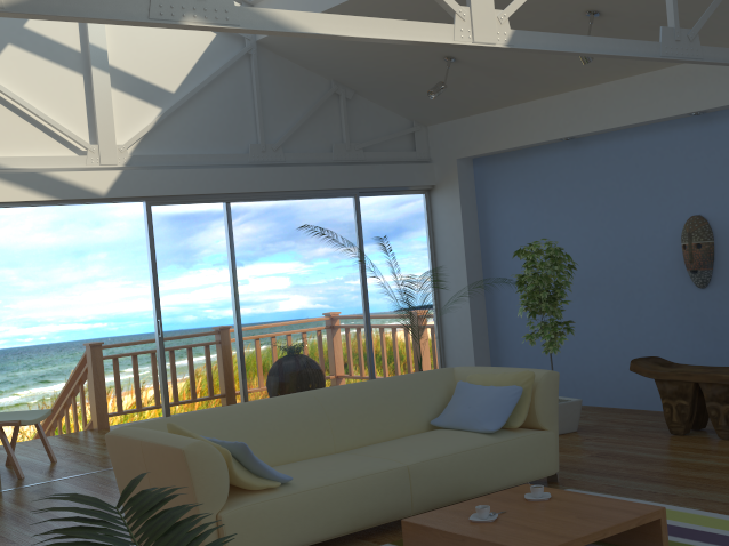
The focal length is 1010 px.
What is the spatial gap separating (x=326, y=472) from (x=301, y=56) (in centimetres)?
451

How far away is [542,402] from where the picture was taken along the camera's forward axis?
574 cm

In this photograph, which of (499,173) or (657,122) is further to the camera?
(499,173)

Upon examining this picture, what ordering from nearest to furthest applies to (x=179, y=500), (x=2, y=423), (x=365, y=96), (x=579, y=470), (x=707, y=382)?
(x=179, y=500) < (x=579, y=470) < (x=707, y=382) < (x=2, y=423) < (x=365, y=96)

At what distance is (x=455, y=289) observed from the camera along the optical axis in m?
9.32

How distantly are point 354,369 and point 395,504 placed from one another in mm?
3840

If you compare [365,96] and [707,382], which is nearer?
[707,382]

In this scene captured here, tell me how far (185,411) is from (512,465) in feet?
10.4

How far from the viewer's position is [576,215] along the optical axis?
8403mm

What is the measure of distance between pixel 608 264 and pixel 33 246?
8446mm

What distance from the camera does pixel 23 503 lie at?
6.48 m

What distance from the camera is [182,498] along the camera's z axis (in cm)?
449

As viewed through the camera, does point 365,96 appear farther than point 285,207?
Yes

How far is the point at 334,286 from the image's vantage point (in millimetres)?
8737

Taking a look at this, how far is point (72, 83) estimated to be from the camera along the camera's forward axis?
7.39 metres

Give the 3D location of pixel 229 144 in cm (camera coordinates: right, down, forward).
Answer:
(-110, -104, 819)

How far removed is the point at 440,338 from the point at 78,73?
13.4 feet

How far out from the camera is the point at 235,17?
3.61m

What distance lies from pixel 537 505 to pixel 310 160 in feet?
15.4

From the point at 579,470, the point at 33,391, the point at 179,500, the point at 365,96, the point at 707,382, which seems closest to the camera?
the point at 179,500

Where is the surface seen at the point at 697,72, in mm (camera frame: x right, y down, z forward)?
(2329, -1404, 7203)

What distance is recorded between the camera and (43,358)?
44.8 ft

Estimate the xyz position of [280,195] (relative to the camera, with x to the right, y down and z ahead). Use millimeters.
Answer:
(-700, -642, 8416)
